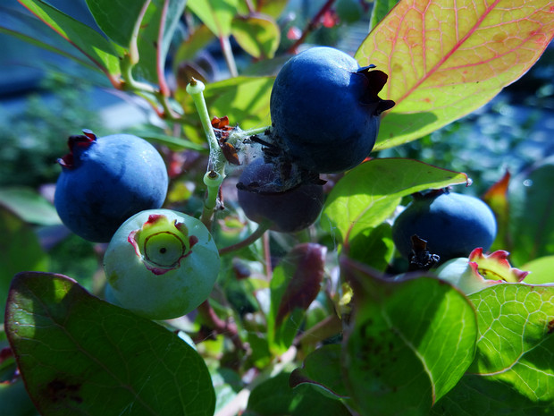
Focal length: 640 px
how wide would u say the ripe blue blueberry @ (326,110) is

Around 1.4 centimetres.

To pick up the unripe green blueberry @ (162,264), how wide is it across?

Around 1.4 centimetres.

The ripe blue blueberry @ (326,110) is how far from the green leaf @ (380,192)?

Around 2.3 centimetres.

What's the distance from my viewpoint to the blueberry stem @ (215,153)?

Around 7.9 centimetres.

